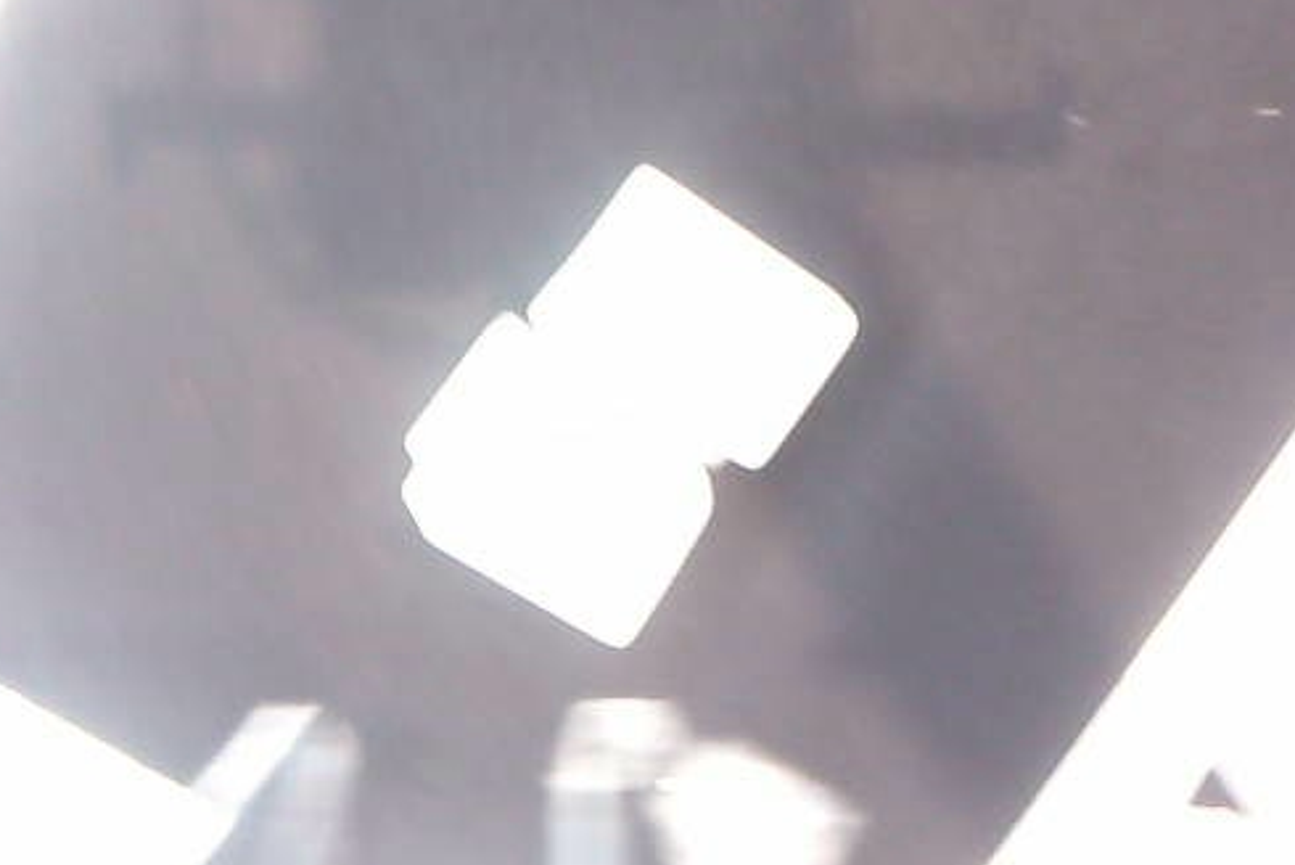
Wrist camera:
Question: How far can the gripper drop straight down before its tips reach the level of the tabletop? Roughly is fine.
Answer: 16 cm

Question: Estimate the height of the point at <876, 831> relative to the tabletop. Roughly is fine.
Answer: 0 cm

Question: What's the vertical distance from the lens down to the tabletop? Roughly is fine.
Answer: 25 cm

